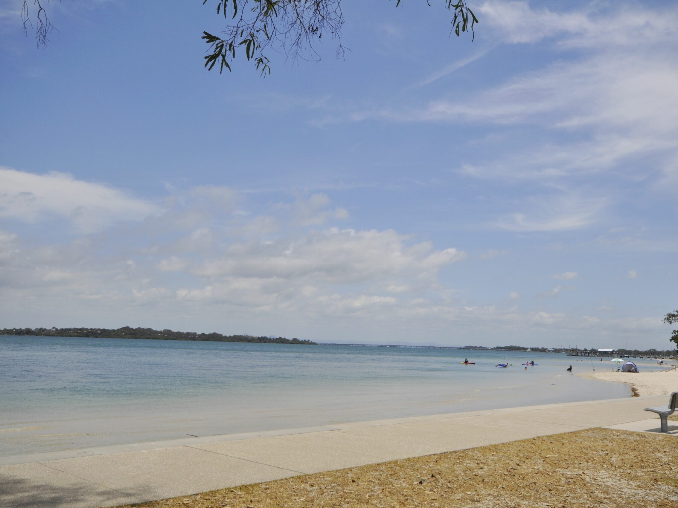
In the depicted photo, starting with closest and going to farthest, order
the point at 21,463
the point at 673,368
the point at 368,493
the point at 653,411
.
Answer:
the point at 368,493, the point at 21,463, the point at 653,411, the point at 673,368

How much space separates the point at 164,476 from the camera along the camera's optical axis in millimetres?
6383

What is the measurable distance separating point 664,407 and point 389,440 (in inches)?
257

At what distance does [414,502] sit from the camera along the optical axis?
220 inches

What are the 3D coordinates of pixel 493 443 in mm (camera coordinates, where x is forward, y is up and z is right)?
(9217, -3208, 2623)

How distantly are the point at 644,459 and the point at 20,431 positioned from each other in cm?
1403

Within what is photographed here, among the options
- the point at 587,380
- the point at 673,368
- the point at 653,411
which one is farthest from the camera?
the point at 673,368

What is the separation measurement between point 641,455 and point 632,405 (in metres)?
9.20

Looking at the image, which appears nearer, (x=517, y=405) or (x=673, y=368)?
(x=517, y=405)

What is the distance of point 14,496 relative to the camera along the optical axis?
5387 mm

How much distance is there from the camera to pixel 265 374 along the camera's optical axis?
43.9 metres

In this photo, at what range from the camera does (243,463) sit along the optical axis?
723 cm

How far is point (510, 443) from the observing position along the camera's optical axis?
926 cm

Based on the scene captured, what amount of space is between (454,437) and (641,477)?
342 centimetres

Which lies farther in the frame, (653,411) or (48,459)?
(653,411)

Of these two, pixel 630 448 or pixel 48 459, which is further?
pixel 630 448

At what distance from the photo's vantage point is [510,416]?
13.2 m

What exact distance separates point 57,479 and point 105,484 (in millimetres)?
588

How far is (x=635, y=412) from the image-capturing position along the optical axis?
14274 mm

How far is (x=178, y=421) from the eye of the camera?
16075 mm

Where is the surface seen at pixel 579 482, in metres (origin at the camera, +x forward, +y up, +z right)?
(6.60, -2.78, 2.93)

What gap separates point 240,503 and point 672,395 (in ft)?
29.9

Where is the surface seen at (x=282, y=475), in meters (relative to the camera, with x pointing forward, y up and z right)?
(6.63, -2.67, -0.68)
